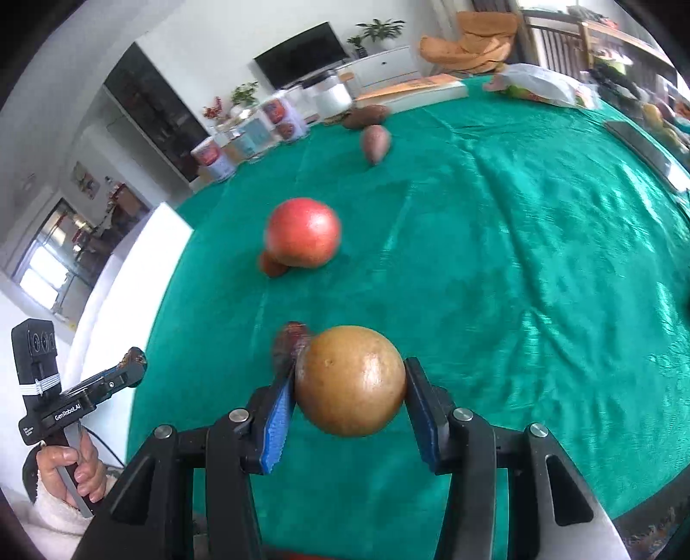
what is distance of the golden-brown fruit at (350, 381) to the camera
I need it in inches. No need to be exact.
3 in
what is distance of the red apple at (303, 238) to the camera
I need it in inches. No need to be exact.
8 in
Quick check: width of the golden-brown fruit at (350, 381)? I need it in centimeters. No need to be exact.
4 cm
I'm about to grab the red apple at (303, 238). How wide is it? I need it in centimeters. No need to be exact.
6 cm
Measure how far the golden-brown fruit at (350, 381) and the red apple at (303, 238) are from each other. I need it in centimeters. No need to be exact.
15 cm
